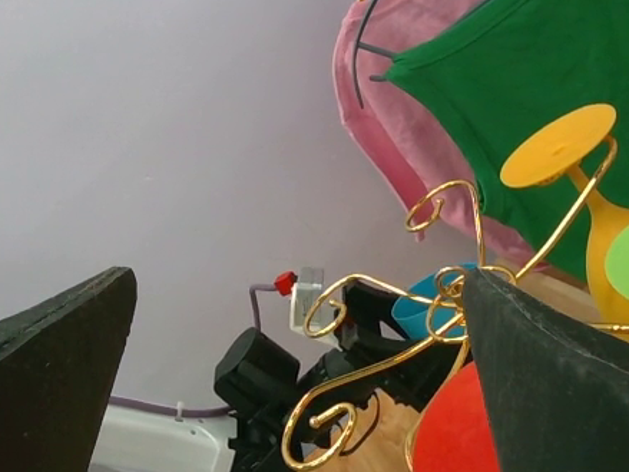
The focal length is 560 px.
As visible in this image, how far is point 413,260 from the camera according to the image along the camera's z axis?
0.930 metres

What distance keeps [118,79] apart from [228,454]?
1.721 ft

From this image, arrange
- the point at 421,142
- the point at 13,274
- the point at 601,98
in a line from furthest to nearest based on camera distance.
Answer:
1. the point at 13,274
2. the point at 421,142
3. the point at 601,98

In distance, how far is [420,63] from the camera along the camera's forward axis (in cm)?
57.5

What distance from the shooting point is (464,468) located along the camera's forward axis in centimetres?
19.7

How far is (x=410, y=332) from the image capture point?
0.535m

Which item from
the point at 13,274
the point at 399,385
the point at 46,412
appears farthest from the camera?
the point at 13,274

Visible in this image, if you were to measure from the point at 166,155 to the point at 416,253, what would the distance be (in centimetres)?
42.7

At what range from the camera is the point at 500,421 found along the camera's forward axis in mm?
123

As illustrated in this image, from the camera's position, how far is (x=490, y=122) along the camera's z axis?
58.9 centimetres

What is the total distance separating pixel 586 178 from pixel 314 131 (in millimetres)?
566

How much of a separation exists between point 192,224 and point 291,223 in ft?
0.496

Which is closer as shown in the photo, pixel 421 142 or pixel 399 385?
pixel 399 385

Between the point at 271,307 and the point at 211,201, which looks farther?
the point at 271,307

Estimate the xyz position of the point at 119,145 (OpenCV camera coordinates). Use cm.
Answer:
(-28.0, -13.0, 79.8)

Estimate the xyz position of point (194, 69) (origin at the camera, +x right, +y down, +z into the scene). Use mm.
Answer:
(-174, -240, 796)

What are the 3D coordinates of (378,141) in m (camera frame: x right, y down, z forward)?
(0.083, -0.122, 0.712)

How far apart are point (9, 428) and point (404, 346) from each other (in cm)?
42.3

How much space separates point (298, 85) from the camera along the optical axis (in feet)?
2.731

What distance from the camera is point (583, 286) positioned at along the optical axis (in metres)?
0.689

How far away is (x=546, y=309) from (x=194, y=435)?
19.85 inches

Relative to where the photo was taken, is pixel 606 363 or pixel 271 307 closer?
pixel 606 363

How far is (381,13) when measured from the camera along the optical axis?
2.099 ft
